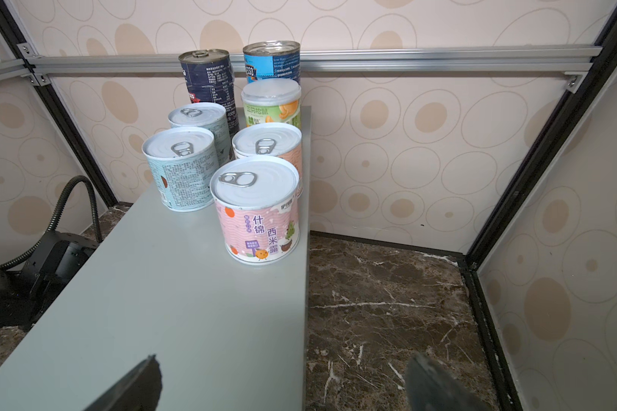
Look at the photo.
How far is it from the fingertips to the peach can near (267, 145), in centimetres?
21.2 centimetres
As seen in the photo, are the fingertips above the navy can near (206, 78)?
no
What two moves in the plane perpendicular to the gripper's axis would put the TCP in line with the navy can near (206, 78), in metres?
left by 0.108 metres, then up by 0.101 metres
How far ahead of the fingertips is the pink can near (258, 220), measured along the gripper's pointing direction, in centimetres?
11.6 centimetres
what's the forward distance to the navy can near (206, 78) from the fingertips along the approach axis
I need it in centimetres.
35.4 centimetres
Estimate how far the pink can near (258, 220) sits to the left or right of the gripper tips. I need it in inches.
left by 0.7 inches
